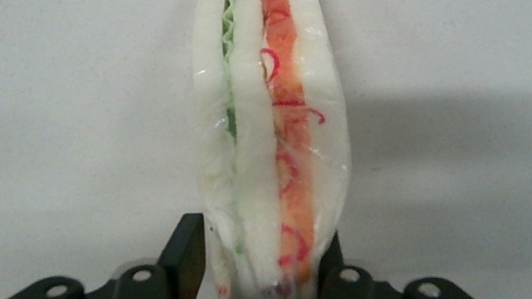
how far left or right do the fingers have to go to be in line with the wrapped sandwich located at (267, 109)
=> right: 0.4 cm
In the end effector's frame, what's the up/down move from the current aim to the wrapped sandwich located at (267, 109)?
A: up: 5.0 cm B: down: 5.0 cm
=> A
